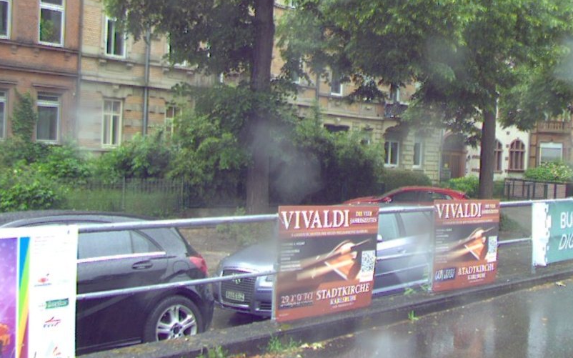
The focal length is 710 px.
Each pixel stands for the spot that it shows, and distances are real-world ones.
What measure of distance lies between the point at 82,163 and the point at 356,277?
55.8ft

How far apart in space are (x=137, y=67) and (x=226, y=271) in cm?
2158

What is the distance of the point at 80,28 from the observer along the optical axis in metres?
27.0

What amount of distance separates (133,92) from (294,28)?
7.80 m

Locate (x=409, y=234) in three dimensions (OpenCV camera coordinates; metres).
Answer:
(1.65, 0.72, 9.65)

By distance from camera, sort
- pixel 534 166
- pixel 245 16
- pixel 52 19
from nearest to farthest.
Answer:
pixel 245 16, pixel 52 19, pixel 534 166

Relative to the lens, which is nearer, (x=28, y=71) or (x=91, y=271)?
(x=91, y=271)

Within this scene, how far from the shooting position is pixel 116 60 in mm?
28198

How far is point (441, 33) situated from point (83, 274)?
7.86 meters

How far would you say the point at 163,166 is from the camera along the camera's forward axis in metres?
23.4

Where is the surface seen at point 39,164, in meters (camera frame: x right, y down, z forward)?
(-8.34, -0.45, 23.62)

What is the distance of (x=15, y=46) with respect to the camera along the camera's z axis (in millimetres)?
25278

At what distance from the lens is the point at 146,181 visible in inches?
906

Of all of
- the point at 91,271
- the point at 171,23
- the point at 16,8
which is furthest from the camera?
the point at 16,8

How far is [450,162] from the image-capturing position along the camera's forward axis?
46.1 meters

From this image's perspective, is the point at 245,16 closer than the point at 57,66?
Yes

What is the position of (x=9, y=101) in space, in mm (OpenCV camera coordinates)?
(-10072, -2715, 25338)

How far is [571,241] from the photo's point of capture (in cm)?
868

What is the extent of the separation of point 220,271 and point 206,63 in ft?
27.3

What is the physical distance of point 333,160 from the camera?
27385 mm

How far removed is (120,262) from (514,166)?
159ft

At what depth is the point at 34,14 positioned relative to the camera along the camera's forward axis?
25.7m
